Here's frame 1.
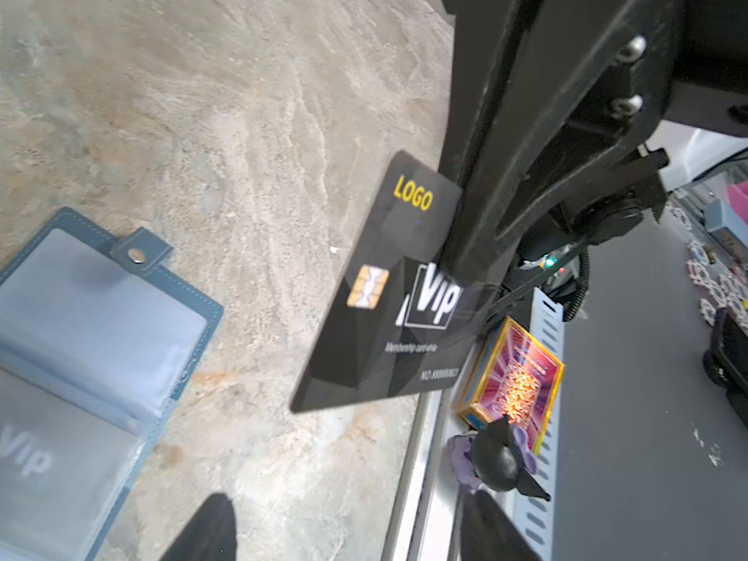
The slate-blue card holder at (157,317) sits 202 millimeters from the gripper's fingertips.
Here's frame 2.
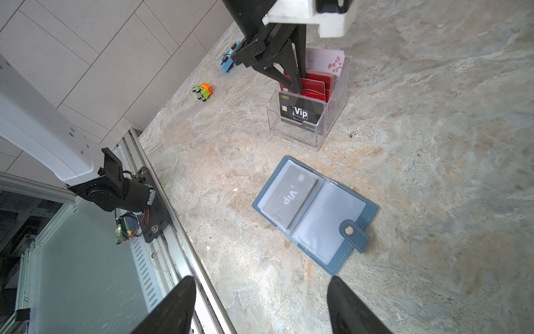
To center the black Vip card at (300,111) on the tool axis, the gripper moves 76 millimeters to the right and 42 millimeters up.
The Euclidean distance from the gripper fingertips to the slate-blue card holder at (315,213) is 195 millimeters.
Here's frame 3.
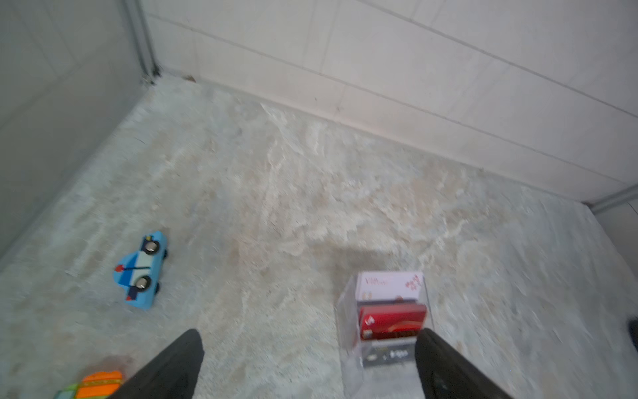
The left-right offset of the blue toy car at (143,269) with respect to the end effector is 180 millimeters to the left.
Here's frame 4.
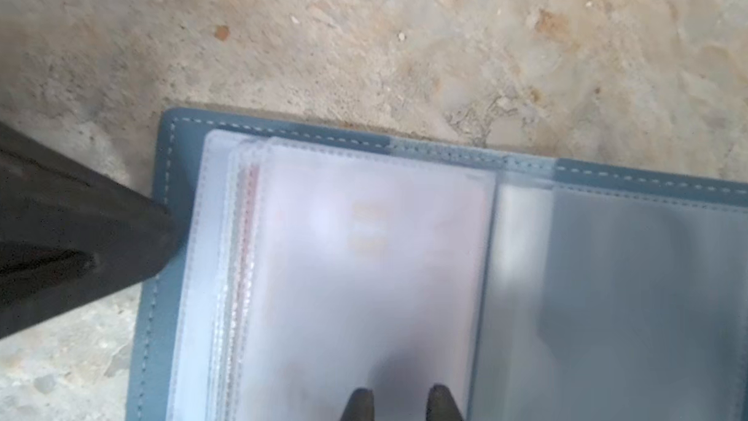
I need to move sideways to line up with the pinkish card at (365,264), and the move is 5 millimeters to the left.
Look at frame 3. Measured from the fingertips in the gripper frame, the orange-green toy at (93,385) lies 184 millimeters to the left, 123 millimeters down and 50 millimeters forward.
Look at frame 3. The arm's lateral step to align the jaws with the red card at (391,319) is 100 millimeters to the right.
